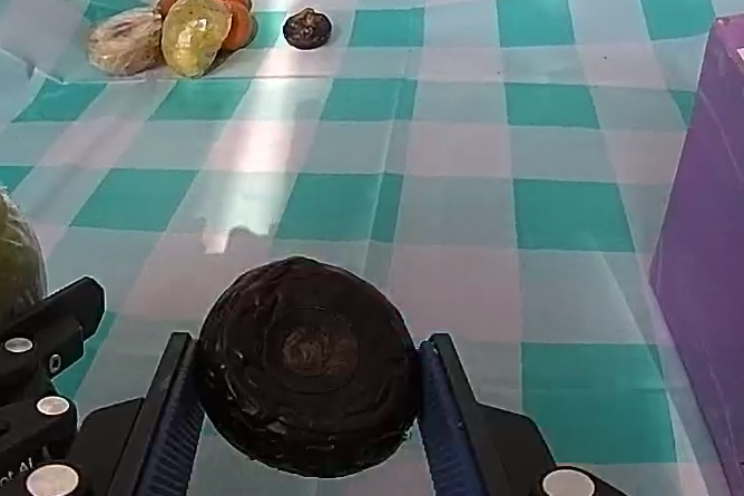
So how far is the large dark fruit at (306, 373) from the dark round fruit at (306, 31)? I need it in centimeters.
40.8 cm
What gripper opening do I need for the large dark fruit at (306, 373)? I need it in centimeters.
4.0 cm
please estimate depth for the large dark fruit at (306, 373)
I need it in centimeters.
11.1 cm
